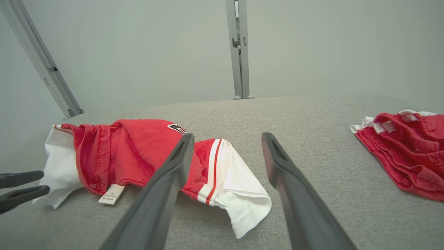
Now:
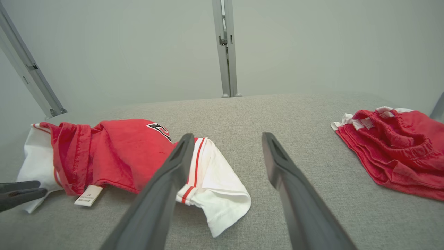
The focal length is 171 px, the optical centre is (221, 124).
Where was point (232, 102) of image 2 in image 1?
[246, 103]
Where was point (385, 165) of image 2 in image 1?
[409, 170]
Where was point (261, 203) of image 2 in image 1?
[280, 205]
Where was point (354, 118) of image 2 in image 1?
[375, 121]
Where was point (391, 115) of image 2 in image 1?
[414, 118]
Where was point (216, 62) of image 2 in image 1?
[229, 64]
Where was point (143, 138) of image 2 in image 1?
[165, 138]
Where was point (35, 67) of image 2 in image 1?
[55, 69]
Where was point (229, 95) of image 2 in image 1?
[241, 97]
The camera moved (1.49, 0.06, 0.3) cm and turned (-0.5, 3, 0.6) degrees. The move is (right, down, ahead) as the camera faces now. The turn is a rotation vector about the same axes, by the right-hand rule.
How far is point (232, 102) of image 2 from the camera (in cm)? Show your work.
Same point in image 1: (246, 103)
Lens distortion: small
Corrected for the turn = (246, 103) rotated by (0.5, -3, -0.6) degrees = (237, 101)
Shift in x = 237 - 232 = 5 px, too small to triangulate
Depth by eye ~ 47.3 cm
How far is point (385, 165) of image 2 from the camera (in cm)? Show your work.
Same point in image 1: (409, 170)
Lens distortion: too large to triangulate
Depth by eye ~ 21.8 cm
